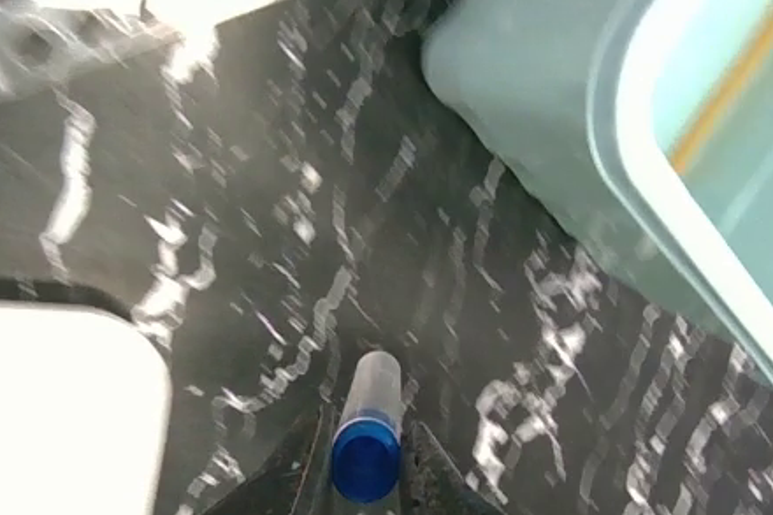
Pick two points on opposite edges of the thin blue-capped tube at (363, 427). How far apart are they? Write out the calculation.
Actual span ≈ 1.0 cm
Edges: (339, 426), (399, 429)
Apparent span = sqrt((399 - 339)^2 + (429 - 426)^2) = 60 px
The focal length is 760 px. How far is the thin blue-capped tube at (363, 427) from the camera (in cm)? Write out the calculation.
Distance from the camera = focal length * actual span / apparent span = 760 * 1.0 / 60 = 12.7 cm
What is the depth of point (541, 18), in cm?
24.3
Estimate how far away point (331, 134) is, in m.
0.311
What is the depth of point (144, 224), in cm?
28.9
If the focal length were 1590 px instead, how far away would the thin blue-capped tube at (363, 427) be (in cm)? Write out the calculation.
Distance from the camera = focal length * actual span / apparent span = 1590 * 1.0 / 60 = 26.5 cm
